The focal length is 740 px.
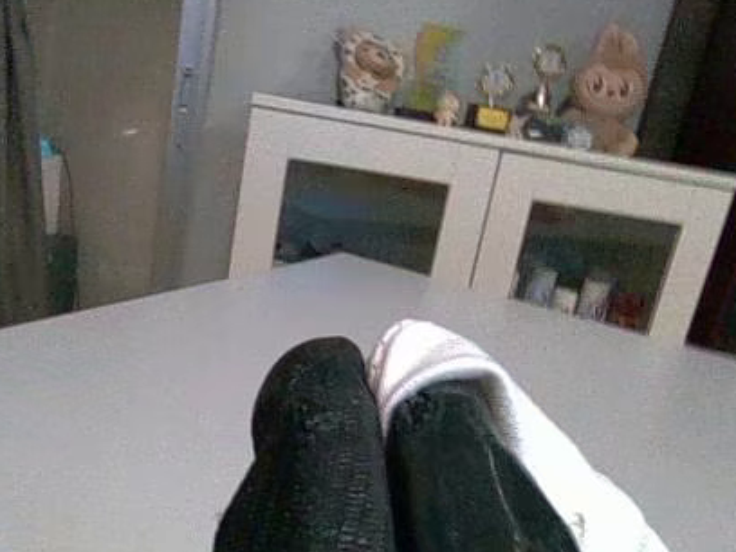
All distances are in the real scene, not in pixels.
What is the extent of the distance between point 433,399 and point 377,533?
0.021 metres

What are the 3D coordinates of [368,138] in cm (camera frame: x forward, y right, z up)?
(106.4, -0.1, 19.6)

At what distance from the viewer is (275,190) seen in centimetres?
106.0

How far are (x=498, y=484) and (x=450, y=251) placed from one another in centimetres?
106.5

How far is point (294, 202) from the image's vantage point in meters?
1.092

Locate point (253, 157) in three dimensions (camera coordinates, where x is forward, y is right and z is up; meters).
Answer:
(1.040, -0.164, 0.167)

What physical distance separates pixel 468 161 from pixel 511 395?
3.390 ft

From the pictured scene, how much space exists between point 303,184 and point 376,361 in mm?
1013

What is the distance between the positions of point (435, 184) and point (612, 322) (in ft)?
1.344

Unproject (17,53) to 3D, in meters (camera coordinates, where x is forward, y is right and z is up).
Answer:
(1.209, -0.593, 0.377)

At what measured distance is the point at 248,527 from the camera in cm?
6.3

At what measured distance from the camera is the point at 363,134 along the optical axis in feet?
3.486

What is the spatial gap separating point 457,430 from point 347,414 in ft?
0.037

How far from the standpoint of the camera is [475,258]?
113.4 centimetres

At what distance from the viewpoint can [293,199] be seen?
3.576 ft

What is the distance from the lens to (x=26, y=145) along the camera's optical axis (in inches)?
48.49

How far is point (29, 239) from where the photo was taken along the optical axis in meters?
1.262

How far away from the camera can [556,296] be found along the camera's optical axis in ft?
4.068
